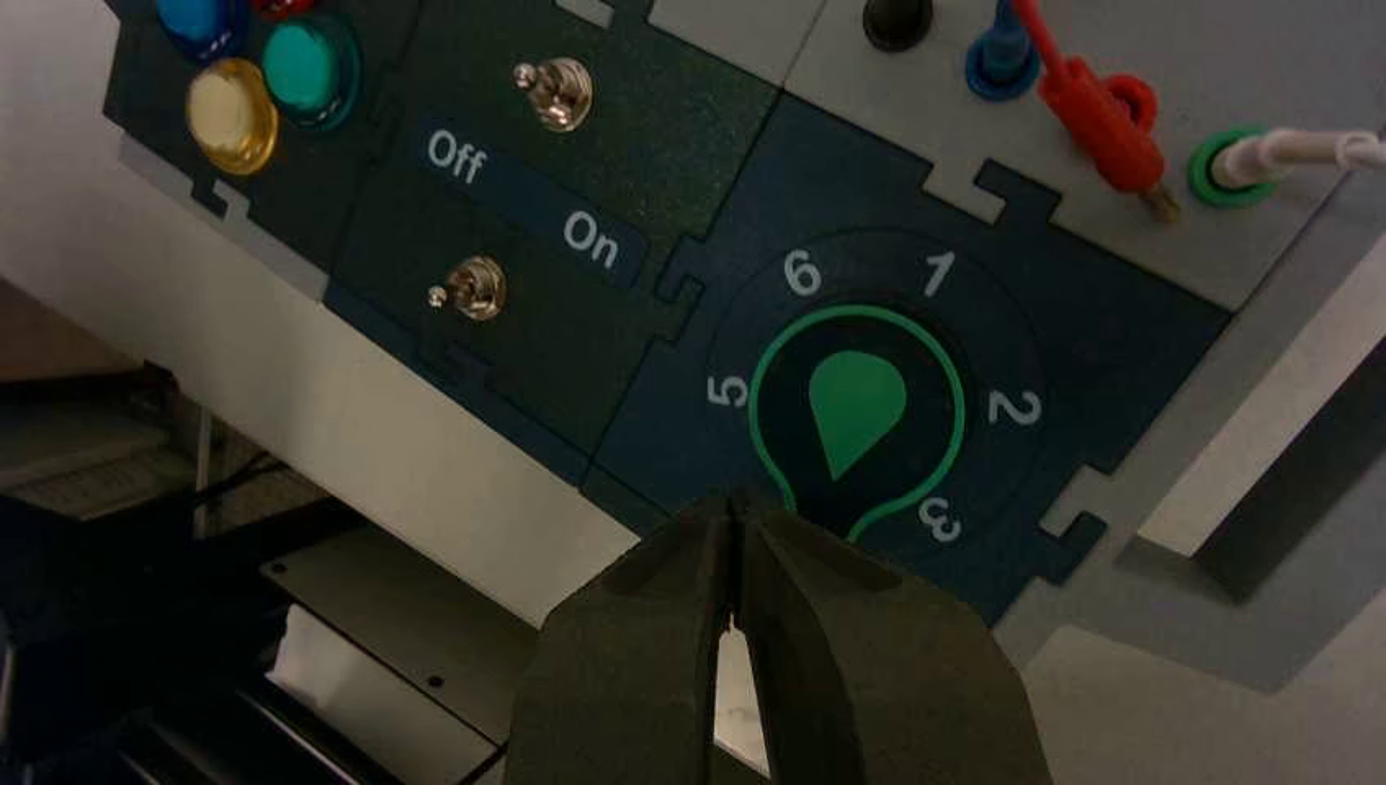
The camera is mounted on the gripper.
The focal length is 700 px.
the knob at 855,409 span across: 41 mm
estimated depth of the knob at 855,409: 133 mm
